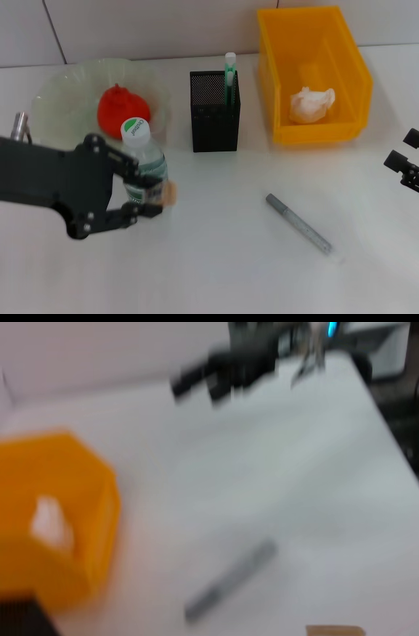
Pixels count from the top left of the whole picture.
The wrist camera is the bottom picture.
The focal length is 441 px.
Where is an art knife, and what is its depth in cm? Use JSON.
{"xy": [229, 582], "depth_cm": 43.6}
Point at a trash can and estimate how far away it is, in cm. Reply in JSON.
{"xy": [66, 501], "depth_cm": 50.9}
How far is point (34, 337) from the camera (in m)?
0.727
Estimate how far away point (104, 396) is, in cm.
76.6
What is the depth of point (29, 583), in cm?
42.1
